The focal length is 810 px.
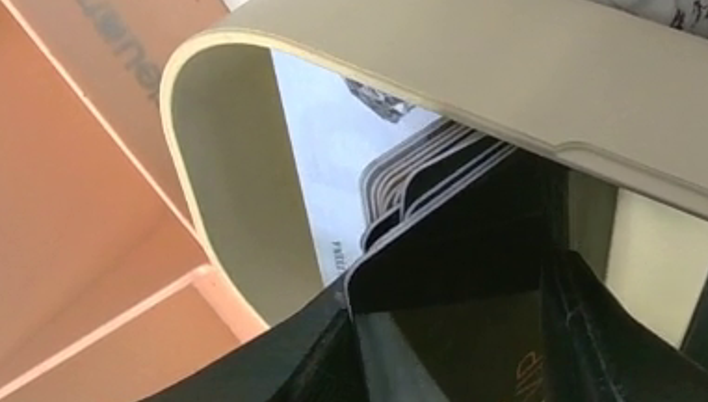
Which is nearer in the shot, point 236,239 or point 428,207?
point 428,207

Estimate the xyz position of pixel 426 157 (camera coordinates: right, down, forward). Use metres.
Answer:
(0.012, -0.007, 0.132)

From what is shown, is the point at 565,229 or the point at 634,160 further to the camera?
the point at 565,229

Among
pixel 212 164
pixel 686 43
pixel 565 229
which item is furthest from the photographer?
pixel 212 164

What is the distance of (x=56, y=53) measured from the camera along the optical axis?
0.179 metres

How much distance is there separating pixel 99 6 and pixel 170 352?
4.40 inches

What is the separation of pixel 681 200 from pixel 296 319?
52 mm

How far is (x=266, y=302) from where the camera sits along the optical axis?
201 mm

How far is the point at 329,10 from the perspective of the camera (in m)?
0.131

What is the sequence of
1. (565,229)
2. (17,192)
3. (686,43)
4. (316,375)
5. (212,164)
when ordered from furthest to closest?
(17,192) > (212,164) > (565,229) > (686,43) > (316,375)

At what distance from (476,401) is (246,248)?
0.075m

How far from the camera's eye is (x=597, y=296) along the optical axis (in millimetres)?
110

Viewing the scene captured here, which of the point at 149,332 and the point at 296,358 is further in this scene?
the point at 149,332

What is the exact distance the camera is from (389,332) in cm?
12.5

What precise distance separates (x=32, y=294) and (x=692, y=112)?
0.607 ft

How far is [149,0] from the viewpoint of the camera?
0.192 metres

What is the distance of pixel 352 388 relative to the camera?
0.378 feet

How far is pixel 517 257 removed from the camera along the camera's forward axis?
0.447 feet

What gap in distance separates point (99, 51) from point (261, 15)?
0.209ft

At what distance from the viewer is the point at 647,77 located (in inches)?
4.49

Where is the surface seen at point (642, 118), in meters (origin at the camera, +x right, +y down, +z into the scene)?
(0.040, -0.011, 0.107)

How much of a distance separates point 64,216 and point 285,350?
0.159 m

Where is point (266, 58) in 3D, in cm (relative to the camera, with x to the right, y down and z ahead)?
(-1.6, -2.8, 16.2)
